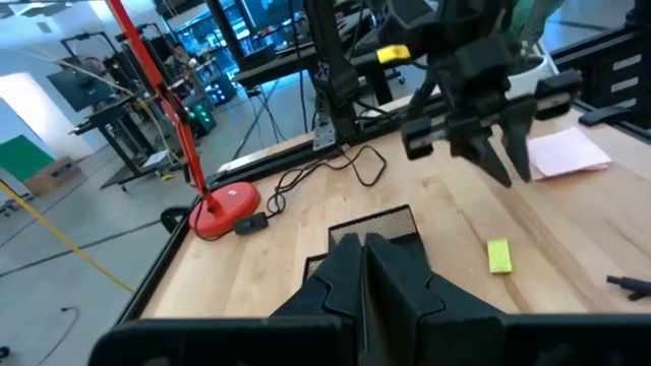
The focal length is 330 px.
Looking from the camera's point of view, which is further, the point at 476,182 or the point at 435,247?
the point at 476,182

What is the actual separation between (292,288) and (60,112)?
615.4 cm

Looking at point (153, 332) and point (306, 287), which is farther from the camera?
point (306, 287)

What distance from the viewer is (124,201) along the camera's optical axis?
12.868 feet

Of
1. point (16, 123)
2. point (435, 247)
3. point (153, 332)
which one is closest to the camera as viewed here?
point (153, 332)

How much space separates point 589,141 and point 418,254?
0.270 metres

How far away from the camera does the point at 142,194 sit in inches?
152.62

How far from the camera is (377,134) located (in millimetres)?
698

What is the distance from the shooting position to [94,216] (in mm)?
3917

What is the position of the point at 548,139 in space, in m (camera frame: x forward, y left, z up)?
(0.447, -0.302, 0.064)

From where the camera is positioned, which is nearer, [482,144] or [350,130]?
[482,144]

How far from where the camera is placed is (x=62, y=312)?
7.894 ft

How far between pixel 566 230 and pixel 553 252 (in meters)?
0.034

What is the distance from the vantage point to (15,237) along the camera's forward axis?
4.373 meters

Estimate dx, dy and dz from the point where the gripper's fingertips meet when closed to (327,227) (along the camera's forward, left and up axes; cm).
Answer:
(39.9, 1.2, -4.3)

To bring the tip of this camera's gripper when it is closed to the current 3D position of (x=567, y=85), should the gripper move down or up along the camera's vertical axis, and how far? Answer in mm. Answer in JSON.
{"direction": "up", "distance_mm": 120}

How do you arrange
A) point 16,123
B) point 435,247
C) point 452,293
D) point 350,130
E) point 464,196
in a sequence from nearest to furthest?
1. point 452,293
2. point 435,247
3. point 464,196
4. point 350,130
5. point 16,123

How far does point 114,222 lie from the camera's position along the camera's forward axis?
11.443ft

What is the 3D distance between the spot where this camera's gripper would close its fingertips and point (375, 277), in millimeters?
22

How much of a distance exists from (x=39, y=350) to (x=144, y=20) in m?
4.203

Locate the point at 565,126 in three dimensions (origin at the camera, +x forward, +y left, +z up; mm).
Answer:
(488, -355, 90)

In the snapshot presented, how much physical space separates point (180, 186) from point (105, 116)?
4.197 ft

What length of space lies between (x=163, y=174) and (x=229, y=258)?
4.123m

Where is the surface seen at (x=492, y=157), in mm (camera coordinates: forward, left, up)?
(348, -175, 32)

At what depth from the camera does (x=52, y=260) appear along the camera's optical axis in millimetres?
3271

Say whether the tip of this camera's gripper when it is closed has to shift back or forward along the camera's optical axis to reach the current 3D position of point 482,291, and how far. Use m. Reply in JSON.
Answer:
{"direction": "forward", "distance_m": 0.215}

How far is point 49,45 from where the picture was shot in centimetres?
451.2
